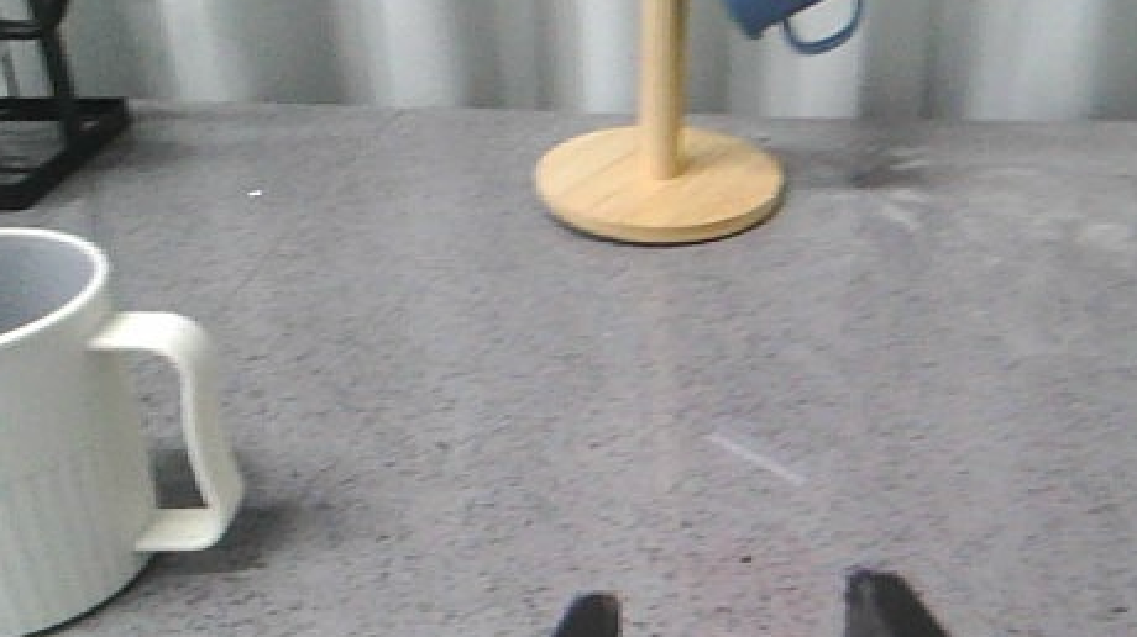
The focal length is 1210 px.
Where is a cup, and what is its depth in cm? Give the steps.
Position in the image: (28, 435)
Endpoints: (92, 243), (92, 611)
Size in pixels = 611 - 243 = 368 px
Real size ≈ 10.7 cm
Distance from the camera = focal length · real size / size in pixels = 1210 · 10.7 / 368 = 35.2 cm
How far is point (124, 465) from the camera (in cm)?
35.6
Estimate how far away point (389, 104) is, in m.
0.75
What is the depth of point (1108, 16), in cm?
72.5
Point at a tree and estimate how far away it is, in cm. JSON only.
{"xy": [663, 28], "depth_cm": 57.6}
